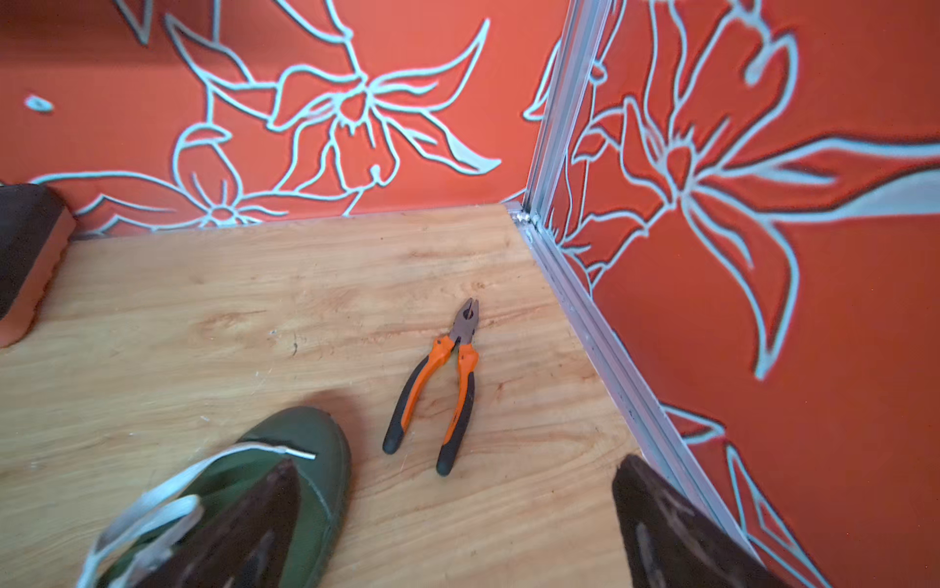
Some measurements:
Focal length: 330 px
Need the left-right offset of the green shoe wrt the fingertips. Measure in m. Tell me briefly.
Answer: My estimate is 0.113 m left.
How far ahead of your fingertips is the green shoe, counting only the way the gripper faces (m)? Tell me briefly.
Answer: Looks like 0.100 m.
